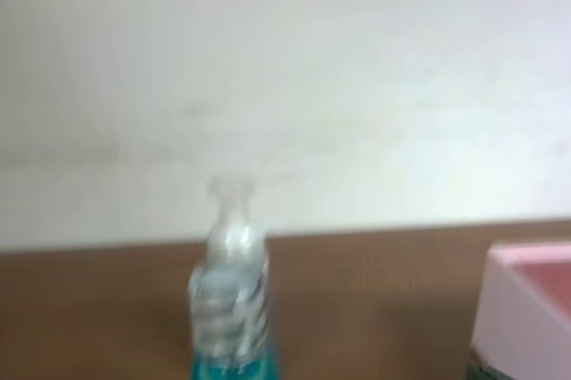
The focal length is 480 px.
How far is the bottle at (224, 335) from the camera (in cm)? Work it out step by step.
Physical size: about 3.2 cm
Edges: (193, 336), (268, 334)
Size in pixels = sqrt((268 - 193)^2 + (336 - 334)^2) = 75 px
Distance = focal length * physical size / size in pixels = 480 * 3.2 / 75 = 20.5 cm
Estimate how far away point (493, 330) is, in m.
0.376
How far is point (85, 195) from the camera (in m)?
0.628
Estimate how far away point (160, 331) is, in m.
0.460
